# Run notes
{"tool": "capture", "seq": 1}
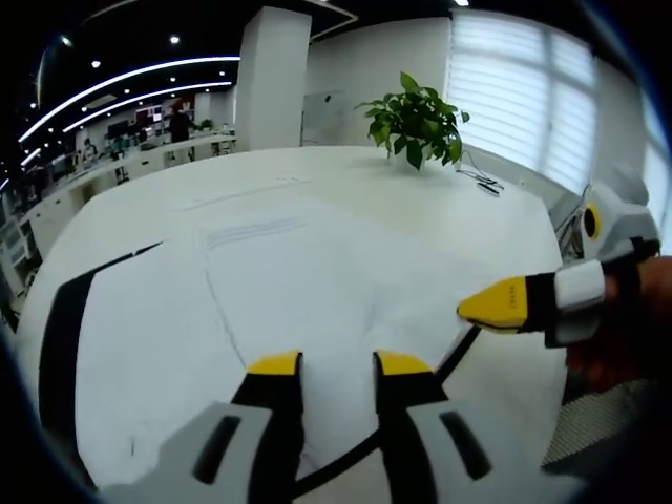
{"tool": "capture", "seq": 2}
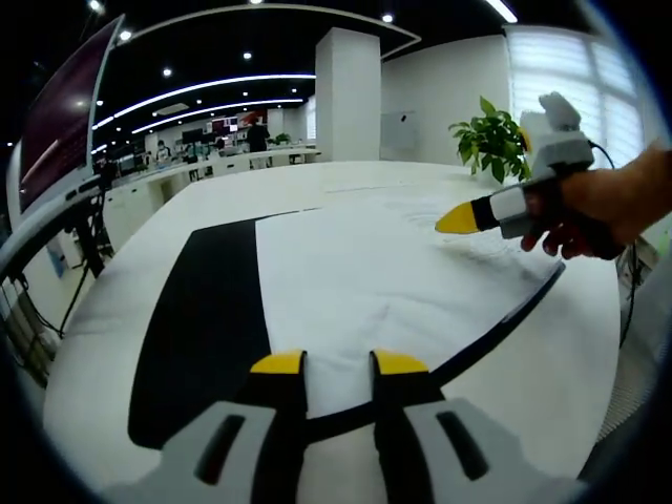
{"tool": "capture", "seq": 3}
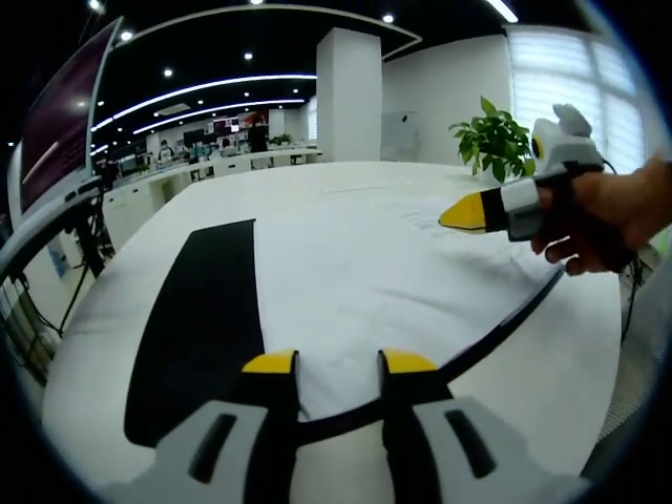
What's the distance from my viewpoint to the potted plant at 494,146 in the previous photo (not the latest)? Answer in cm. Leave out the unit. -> 61.5
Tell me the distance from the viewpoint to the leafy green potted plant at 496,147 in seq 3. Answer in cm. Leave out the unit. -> 60.9
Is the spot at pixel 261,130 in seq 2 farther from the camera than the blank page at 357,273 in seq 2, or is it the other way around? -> spot at pixel 261,130 in seq 2
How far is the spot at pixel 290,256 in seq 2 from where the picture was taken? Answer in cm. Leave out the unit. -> 22.3
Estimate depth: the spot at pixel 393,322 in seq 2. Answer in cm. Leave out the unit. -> 13.9
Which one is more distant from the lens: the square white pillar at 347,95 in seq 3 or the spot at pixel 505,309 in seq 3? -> square white pillar at 347,95 in seq 3
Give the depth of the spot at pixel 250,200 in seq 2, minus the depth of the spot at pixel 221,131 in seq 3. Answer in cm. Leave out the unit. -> -337.9
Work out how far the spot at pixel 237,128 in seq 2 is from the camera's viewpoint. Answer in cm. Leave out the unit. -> 403.9
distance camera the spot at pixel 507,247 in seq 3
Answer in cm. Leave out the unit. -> 22.2
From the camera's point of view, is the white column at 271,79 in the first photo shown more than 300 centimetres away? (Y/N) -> N
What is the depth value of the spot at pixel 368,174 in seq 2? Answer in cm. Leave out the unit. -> 68.6
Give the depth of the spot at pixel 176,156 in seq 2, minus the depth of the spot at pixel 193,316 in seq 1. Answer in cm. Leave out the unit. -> 389.0
